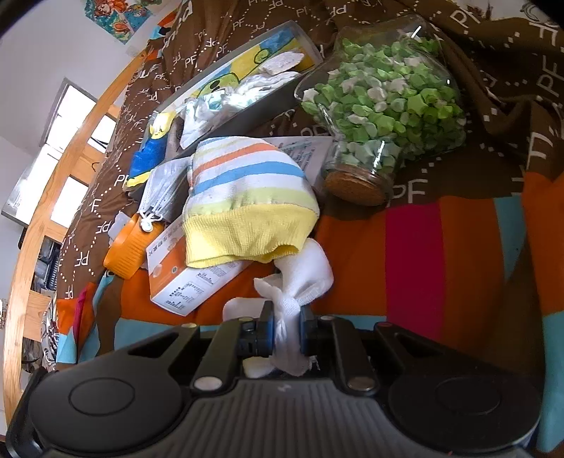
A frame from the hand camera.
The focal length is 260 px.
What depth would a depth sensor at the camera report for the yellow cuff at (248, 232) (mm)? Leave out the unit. 188
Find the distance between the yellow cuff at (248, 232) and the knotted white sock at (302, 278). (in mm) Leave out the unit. 64
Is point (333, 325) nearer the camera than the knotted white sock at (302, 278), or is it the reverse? point (333, 325)
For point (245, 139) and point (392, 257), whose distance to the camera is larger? point (245, 139)
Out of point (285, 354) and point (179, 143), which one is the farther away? point (179, 143)
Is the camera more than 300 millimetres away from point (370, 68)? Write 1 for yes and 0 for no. 0
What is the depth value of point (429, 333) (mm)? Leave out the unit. 124
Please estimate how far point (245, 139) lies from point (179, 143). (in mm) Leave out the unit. 176
